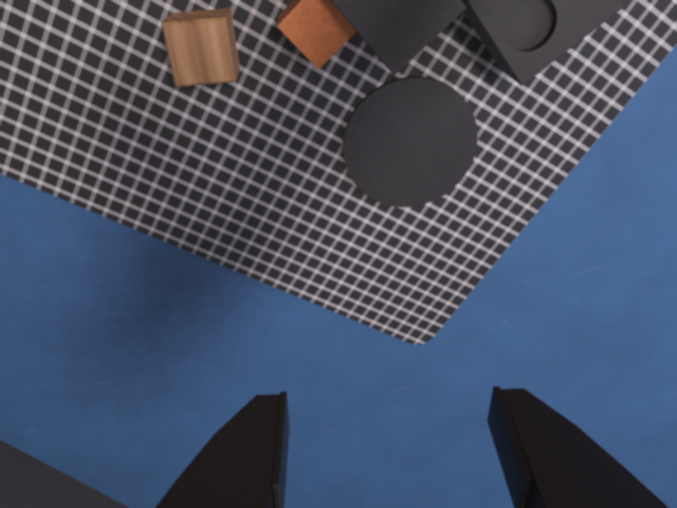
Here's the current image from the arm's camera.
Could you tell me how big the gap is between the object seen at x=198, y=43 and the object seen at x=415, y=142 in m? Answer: 0.072
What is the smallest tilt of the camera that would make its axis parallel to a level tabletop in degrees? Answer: 58
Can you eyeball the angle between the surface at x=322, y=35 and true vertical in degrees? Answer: 90
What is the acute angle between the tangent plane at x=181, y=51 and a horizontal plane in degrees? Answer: 0
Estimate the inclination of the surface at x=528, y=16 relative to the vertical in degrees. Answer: 90
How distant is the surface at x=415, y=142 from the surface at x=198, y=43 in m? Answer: 0.143
